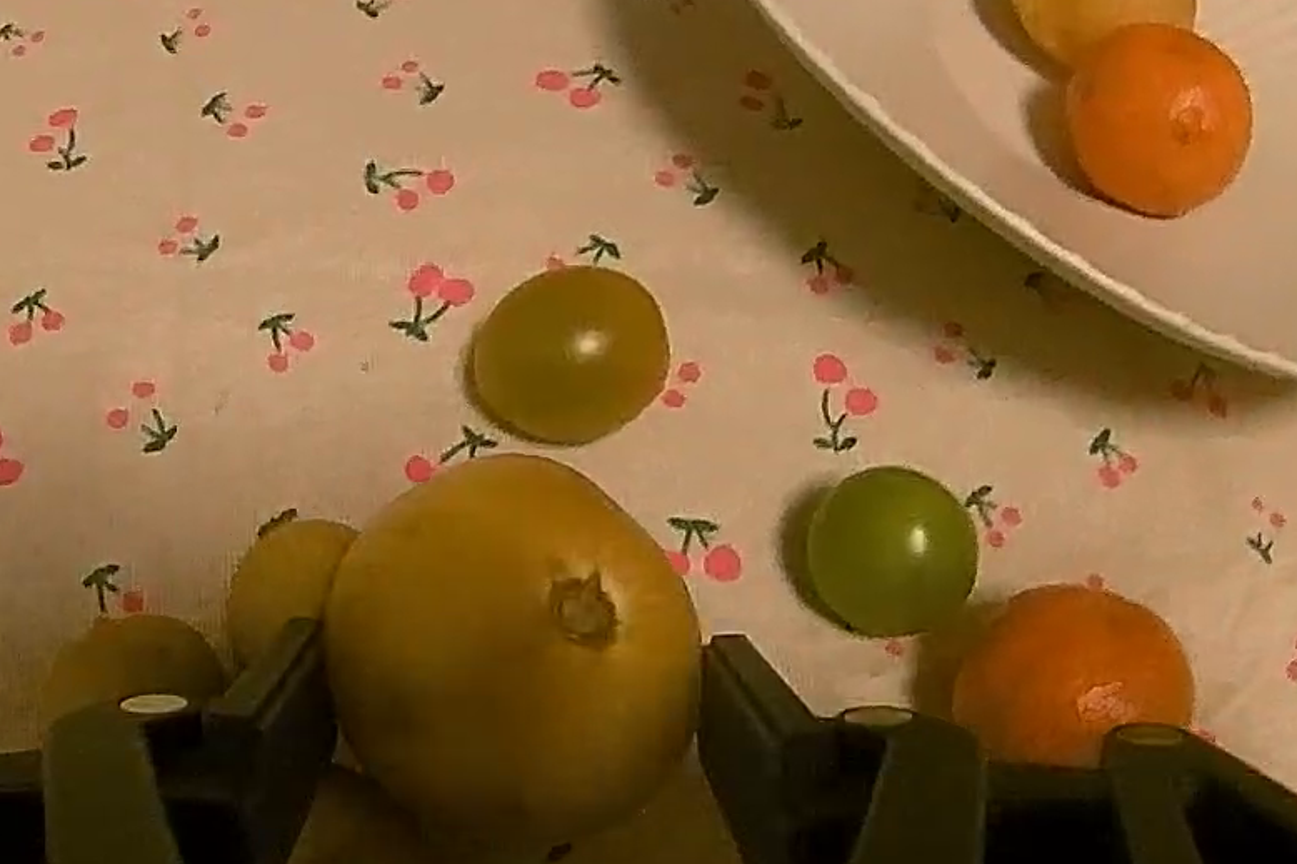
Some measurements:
From the camera's view, a person staring at the olive-green round fruit at (569, 351) hears 'look at the loose orange tangerine at (1071, 671)'. Which way do they turn, right or left?

right

Would sliding the olive-green round fruit at (569, 351) leftward in the image start closing the horizontal gap to the loose orange tangerine at (1071, 671)?

no

Suppose the picture is shown in a mirror. Does the brighter green round fruit at (891, 549) then appear on the left?

yes

Which half of the photo, left or right, would you crop off to get rid of the brighter green round fruit at (891, 549)?

right

